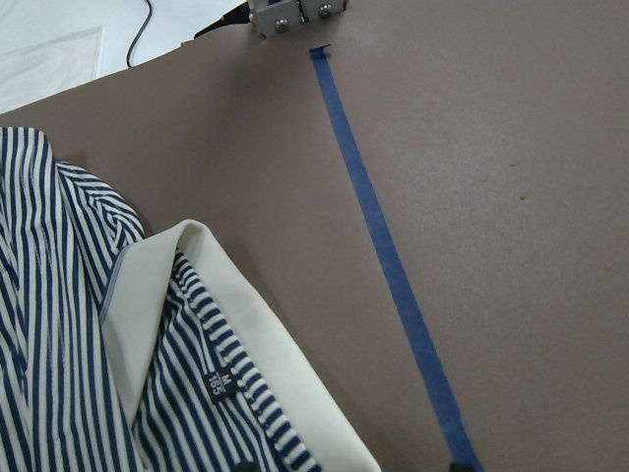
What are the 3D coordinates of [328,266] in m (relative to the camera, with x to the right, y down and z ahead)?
(0.007, 0.016, 0.237)

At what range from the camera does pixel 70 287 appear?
252mm

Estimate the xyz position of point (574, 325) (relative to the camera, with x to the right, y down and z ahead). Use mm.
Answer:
(113, 39, 197)

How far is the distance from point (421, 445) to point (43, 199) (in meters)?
0.257

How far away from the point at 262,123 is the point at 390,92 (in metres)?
0.084

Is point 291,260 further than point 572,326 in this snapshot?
Yes

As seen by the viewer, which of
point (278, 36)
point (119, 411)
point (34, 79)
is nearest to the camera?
point (119, 411)

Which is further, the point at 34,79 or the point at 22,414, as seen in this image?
the point at 34,79

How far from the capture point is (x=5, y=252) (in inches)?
11.03

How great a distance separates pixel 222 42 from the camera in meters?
0.347

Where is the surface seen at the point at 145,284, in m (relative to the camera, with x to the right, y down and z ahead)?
(-0.090, 0.026, 0.242)

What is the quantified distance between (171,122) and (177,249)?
0.359 feet

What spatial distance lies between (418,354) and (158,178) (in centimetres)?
19.4

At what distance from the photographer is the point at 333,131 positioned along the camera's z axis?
0.282 meters

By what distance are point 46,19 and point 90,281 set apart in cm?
56.8

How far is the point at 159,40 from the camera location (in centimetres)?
56.6

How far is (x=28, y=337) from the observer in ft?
0.805

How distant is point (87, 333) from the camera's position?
0.236m

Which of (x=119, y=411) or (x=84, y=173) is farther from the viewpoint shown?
(x=84, y=173)

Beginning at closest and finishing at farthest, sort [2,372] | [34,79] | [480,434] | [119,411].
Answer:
[480,434], [119,411], [2,372], [34,79]

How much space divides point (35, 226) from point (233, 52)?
182mm

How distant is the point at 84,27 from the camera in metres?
0.617

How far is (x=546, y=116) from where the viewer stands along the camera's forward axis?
25.4cm
